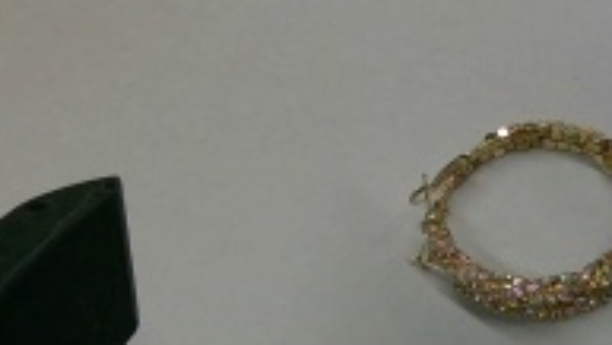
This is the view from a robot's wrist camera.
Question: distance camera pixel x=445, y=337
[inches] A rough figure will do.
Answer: About 5 inches.

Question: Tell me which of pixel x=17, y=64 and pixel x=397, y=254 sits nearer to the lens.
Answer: Pixel x=397, y=254.

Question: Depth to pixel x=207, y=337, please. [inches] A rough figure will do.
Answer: About 6 inches.

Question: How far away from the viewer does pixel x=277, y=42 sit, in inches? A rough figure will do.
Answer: About 8 inches.

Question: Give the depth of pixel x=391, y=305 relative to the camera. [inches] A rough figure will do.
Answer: About 5 inches.

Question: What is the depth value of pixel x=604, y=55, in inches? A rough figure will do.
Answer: About 6 inches.

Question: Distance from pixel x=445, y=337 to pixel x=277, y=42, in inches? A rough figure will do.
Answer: About 4 inches.

